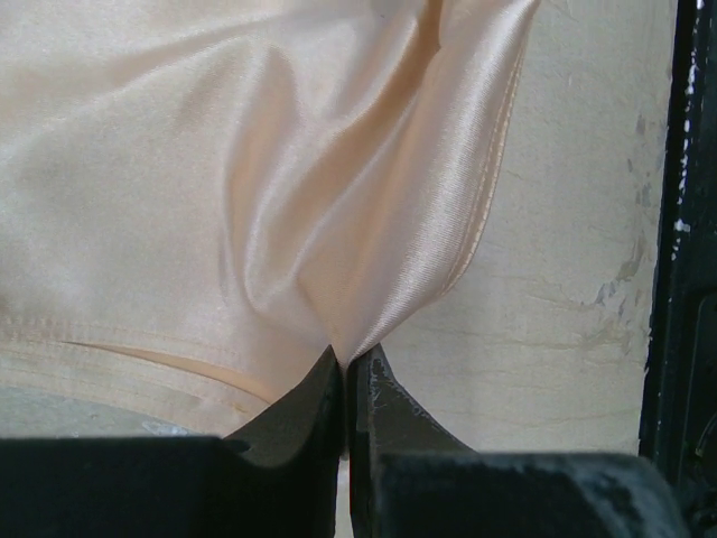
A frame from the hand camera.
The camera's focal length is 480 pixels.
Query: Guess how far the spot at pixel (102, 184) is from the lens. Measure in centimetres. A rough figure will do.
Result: 17 centimetres
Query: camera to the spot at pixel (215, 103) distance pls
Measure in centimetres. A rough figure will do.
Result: 17 centimetres
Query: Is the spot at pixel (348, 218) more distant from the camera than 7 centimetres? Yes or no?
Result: yes
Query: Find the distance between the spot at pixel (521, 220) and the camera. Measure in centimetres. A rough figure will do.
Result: 22 centimetres
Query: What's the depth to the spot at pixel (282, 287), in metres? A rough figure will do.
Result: 0.19 metres
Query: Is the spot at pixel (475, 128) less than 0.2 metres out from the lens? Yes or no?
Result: yes
